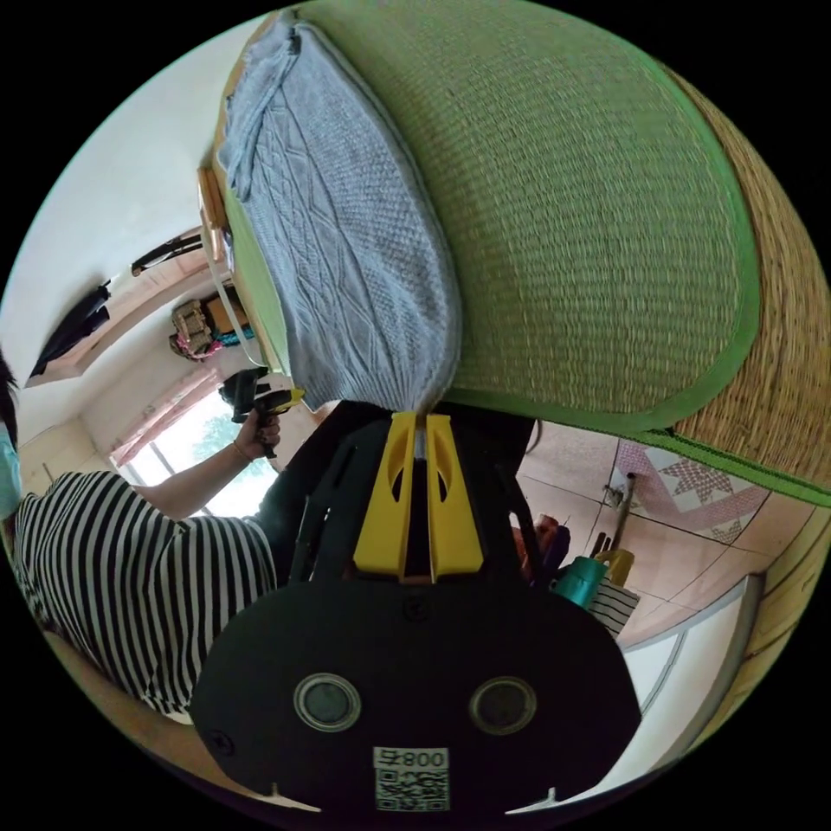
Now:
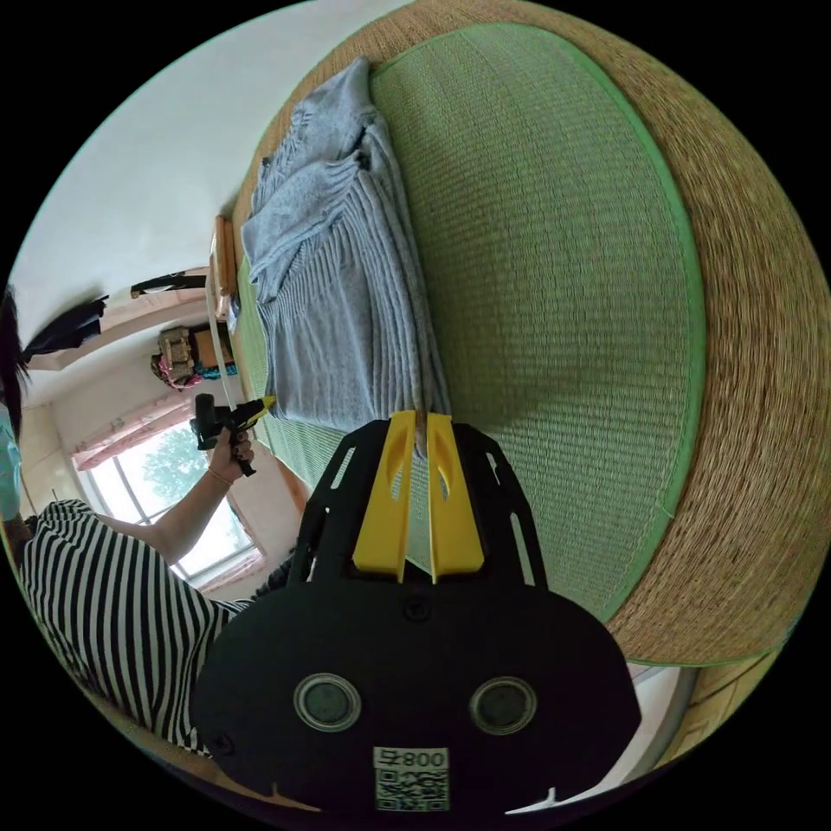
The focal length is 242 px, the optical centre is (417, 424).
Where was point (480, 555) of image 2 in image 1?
on the gripper
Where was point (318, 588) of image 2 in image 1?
on the gripper
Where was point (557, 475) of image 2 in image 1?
[544, 93]
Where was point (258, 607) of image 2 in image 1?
on the gripper
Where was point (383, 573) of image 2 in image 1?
on the gripper
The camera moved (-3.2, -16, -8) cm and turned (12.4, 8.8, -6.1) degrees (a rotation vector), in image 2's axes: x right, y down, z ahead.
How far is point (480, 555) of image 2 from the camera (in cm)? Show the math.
Same point in image 1: it moves with the camera, so can't triangulate
Estimated depth ≈ 6.2 cm
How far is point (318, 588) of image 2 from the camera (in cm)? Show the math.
Same point in image 1: it moves with the camera, so can't triangulate
Estimated depth ≈ 4.8 cm
